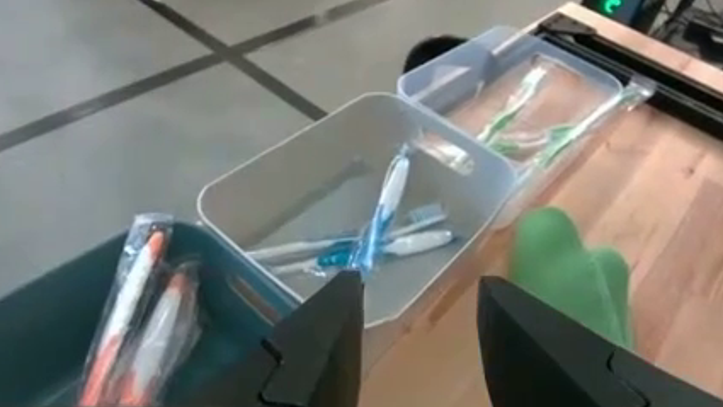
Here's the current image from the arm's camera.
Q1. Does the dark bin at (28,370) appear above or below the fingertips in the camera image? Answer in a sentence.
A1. In the camera image, the dark bin at (28,370) is below the fingertips.

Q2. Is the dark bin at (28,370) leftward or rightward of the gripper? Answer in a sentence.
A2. Aligning the TCP with the dark bin at (28,370) requires a shift to the left.

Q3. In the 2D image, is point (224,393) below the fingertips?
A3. Yes.

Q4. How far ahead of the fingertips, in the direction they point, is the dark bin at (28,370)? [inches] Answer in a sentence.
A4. The axial distance from the jaws to the dark bin at (28,370) is 5.9 inches.

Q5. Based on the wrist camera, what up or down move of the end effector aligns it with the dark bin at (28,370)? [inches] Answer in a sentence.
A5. Viewed through the wrist-mounted camera, the dark bin at (28,370) is displaced vertically from the gripper's boresight by 4.9 inches down.

